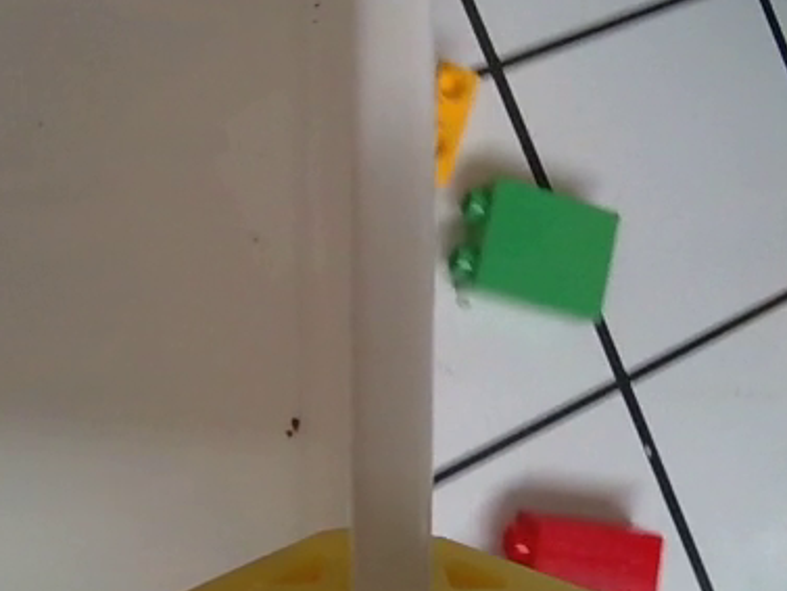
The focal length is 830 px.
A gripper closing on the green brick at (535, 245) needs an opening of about 4.1cm.
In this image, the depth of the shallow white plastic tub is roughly 20.9cm.
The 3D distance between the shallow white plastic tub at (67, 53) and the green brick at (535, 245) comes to 13.1cm.
